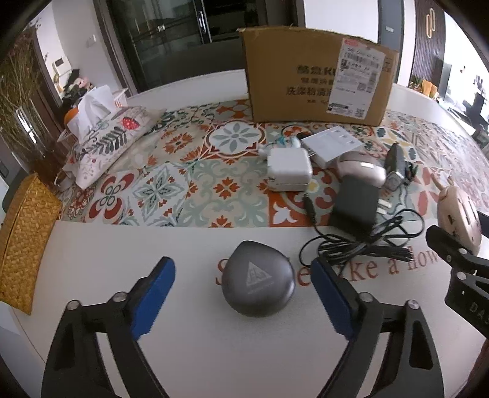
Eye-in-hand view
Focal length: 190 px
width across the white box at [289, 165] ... 1.7 inches
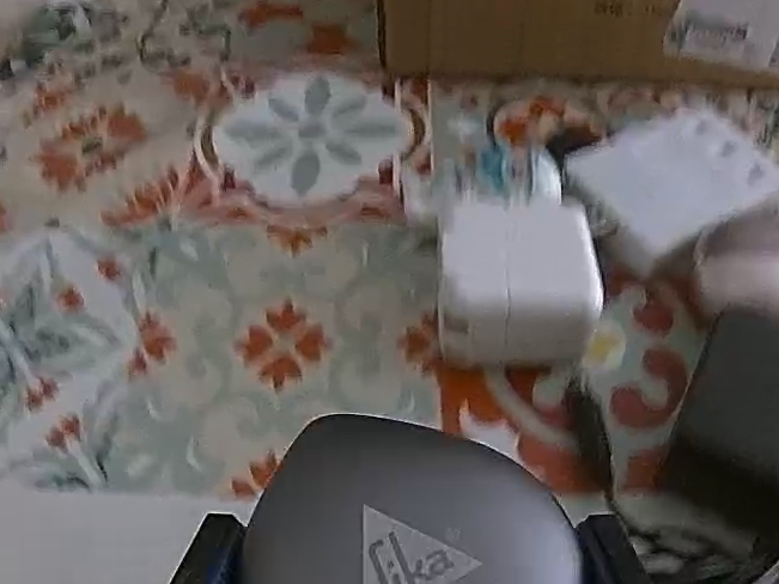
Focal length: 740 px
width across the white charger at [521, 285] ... 1.7 inches
